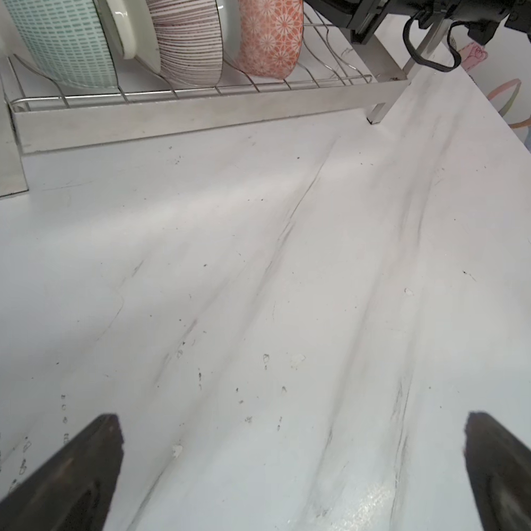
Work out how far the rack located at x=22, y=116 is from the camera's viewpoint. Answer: About 18.7 cm
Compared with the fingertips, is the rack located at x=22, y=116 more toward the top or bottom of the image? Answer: Top
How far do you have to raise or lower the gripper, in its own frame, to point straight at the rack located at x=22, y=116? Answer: Up 5.5 cm
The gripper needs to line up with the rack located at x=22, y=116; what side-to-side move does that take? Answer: Left 14.0 cm
